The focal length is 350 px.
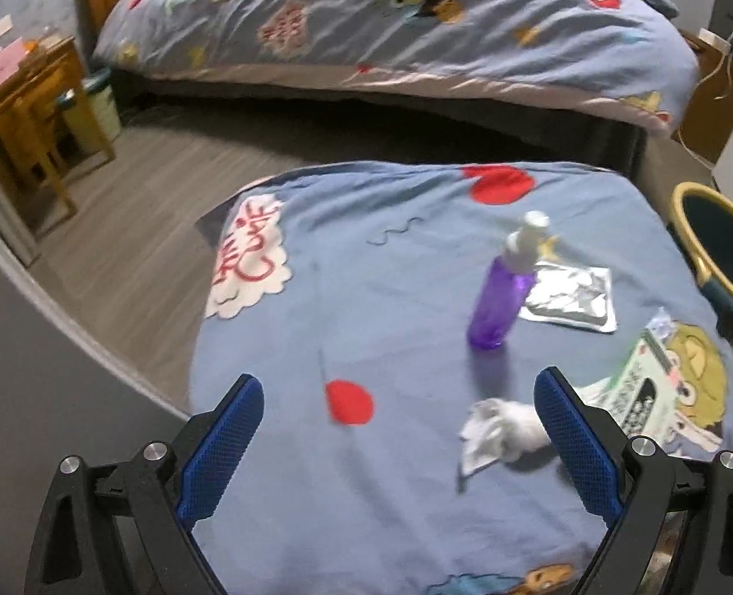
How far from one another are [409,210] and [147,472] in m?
0.33

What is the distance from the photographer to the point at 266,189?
0.38 m

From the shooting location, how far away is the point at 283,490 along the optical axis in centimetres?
20.6

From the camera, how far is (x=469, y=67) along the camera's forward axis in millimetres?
493

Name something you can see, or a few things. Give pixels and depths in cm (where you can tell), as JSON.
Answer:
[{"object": "wooden table", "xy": [30, 120]}, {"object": "silver foil pouch", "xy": [568, 295], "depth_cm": 27.8}, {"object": "crumpled white tissue", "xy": [501, 431], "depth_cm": 20.6}, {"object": "bed", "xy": [401, 26], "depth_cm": 51.9}, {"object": "blue cartoon-print cushion", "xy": [401, 301], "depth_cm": 29.3}, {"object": "purple spray bottle", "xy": [501, 295], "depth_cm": 21.2}]

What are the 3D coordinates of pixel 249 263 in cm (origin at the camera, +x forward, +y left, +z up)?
(30.3, 10.6, 2.9)

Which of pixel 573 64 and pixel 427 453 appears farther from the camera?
pixel 573 64

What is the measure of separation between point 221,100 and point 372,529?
1321 millimetres

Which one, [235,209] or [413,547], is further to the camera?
[235,209]

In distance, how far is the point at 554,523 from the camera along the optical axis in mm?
178

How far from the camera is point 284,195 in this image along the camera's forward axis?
1.200 feet

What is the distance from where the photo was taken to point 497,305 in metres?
0.22

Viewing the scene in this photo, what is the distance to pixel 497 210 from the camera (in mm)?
346

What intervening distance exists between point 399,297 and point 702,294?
1.164 feet

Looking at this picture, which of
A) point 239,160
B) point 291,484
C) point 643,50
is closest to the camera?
point 291,484

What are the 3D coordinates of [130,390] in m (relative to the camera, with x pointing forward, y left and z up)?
(0.215, 0.179, -0.071)

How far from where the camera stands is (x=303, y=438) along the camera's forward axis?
22.7 cm

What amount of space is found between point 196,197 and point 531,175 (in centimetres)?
73.3
